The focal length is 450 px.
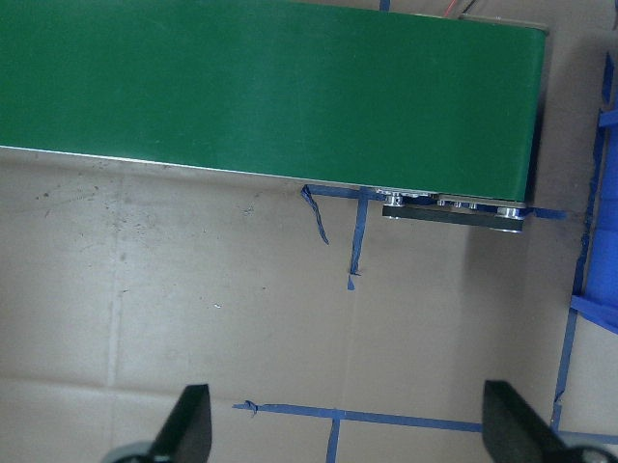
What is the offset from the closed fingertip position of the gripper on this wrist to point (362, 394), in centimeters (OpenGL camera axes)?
(4.3, -11.8, -32.1)

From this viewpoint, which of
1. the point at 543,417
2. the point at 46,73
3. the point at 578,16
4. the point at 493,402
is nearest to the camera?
the point at 493,402

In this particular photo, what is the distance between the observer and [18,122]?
38.5 centimetres

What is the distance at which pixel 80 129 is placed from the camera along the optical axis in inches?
15.22

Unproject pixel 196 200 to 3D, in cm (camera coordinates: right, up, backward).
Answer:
(-11.8, 3.2, -46.2)

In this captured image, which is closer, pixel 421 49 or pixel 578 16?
pixel 421 49

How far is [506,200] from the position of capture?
39.0 centimetres

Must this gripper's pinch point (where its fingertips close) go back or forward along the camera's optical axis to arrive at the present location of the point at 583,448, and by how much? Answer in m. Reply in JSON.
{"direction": "back", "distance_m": 0.056}

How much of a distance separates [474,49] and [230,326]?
35.3 centimetres

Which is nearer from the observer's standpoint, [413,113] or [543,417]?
[413,113]

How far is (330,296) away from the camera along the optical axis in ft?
1.55

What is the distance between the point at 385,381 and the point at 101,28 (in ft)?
1.42

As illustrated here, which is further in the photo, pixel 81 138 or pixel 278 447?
pixel 278 447

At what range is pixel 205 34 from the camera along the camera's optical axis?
1.258 feet

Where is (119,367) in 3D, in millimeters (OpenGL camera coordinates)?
(-204, -146, -478)

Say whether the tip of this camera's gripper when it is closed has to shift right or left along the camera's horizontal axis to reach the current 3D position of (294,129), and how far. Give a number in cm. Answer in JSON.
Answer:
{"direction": "left", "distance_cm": 2.6}

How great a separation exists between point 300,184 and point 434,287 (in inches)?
6.94

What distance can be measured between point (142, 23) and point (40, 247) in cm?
25.3

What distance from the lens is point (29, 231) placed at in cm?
46.5

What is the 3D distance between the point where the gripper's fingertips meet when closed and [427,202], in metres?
0.28

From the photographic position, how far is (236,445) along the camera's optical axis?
0.49m

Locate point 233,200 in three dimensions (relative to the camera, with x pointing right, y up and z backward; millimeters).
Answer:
(-80, 32, -462)

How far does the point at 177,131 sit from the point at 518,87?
0.30 meters

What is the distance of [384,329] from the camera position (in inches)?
18.69

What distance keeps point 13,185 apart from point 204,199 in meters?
0.20

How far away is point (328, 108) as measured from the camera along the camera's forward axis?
38.8 cm

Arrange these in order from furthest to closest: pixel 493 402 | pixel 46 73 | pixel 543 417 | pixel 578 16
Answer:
pixel 543 417 → pixel 578 16 → pixel 46 73 → pixel 493 402
